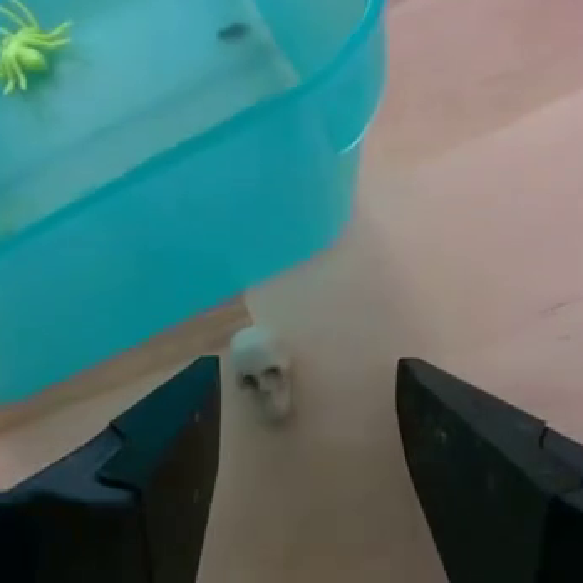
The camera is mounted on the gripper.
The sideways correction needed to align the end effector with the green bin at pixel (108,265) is 3.3 cm left.
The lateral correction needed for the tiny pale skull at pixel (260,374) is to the left.
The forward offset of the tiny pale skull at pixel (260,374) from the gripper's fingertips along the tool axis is 1.0 cm.
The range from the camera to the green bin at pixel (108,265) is 8.3 cm.
